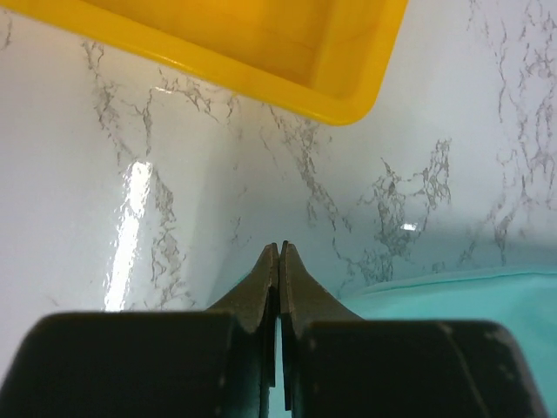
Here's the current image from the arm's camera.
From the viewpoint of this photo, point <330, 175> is 9.1 inches away.
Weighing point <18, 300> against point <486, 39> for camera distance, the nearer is point <18, 300>.
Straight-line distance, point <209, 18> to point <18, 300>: 8.0 inches.
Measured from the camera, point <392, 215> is 9.8 inches away.
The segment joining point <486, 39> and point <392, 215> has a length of 5.5 inches.
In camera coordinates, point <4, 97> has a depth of 7.1 inches.
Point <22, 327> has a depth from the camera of 8.1 inches.
